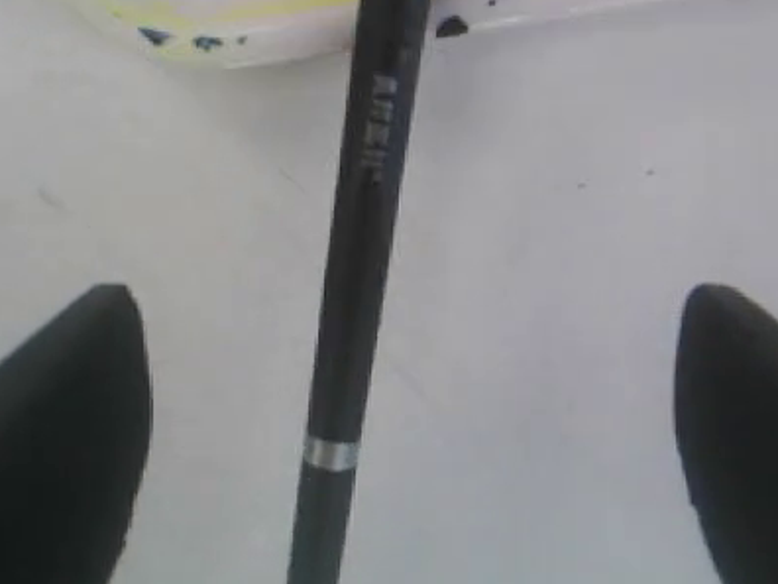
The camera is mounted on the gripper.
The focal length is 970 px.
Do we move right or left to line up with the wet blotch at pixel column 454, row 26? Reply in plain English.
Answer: The wet blotch at pixel column 454, row 26 lies to the gripper's right.
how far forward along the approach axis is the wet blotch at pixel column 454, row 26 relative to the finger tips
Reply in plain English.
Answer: For the fingertips to be even with the wet blotch at pixel column 454, row 26, the arm must advance 7.0 cm.
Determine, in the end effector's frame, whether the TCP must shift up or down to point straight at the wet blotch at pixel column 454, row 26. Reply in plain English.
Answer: In gripper coordinates, the vertical direction toward the wet blotch at pixel column 454, row 26 is up.
